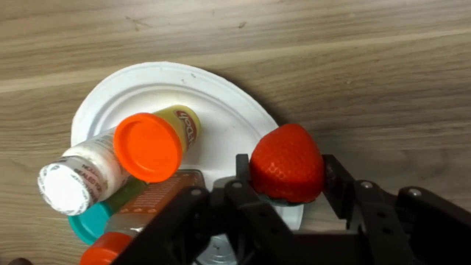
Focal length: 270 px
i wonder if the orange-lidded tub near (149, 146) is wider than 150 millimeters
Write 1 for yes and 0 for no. 0
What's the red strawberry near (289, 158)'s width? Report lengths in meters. About 0.042 meters
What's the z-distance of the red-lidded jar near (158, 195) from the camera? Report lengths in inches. About 8.1 inches
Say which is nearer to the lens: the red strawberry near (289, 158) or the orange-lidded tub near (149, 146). The red strawberry
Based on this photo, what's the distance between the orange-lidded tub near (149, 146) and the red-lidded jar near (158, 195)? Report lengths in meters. About 0.042 meters
